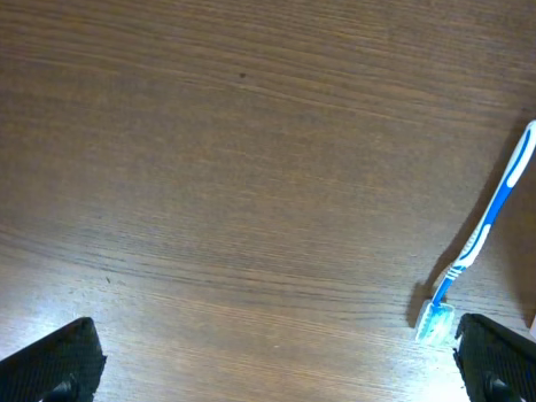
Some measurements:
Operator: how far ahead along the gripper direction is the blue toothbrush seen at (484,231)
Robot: 6.9 in
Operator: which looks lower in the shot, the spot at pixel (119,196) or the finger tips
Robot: The finger tips
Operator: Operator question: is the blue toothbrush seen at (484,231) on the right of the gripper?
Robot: Yes
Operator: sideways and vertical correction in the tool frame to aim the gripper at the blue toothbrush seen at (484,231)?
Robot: 6.1 in to the right / 2.8 in down
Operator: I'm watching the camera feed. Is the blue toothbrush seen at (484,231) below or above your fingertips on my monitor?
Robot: Above
